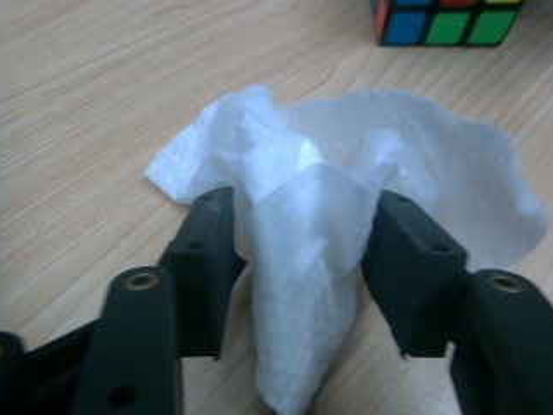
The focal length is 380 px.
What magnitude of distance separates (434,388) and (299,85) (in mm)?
123

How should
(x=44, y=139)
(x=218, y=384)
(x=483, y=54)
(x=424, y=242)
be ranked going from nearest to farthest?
1. (x=424, y=242)
2. (x=218, y=384)
3. (x=44, y=139)
4. (x=483, y=54)

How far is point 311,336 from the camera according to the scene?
78 mm

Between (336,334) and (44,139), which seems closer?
(336,334)

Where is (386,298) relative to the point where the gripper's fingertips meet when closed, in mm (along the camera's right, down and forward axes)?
(18, 14, -27)

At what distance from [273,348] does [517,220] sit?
0.259 ft

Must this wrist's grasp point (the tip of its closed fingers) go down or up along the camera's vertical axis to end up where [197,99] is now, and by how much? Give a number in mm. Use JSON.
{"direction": "up", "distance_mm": 53}

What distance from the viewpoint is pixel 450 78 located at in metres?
0.164

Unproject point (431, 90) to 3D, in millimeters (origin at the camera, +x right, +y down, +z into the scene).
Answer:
(66, -50, 160)

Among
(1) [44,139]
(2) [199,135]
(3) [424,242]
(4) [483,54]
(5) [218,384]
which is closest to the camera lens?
(3) [424,242]

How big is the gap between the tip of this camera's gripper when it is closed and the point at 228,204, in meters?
0.029

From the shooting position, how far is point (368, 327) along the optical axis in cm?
10.8

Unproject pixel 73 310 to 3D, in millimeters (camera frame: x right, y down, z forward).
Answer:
(-62, 31, 111)

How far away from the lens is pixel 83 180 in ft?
0.447

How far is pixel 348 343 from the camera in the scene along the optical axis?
106mm

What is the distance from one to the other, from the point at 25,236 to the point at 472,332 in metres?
0.134

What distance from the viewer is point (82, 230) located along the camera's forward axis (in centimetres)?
12.5

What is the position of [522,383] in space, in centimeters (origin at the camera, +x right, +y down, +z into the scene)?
(3.2, 2.3, 4.9)

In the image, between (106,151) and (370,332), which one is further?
(106,151)

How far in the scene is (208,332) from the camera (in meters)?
0.074

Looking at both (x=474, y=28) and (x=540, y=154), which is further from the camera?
(x=474, y=28)

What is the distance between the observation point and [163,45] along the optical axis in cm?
17.8

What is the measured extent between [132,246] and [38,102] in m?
0.088

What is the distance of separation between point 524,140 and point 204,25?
0.153 meters

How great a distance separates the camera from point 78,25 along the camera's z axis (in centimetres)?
18.8

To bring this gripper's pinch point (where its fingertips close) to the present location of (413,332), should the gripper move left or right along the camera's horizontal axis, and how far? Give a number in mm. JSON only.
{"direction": "right", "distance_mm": 20}

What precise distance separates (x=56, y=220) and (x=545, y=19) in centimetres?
23.8
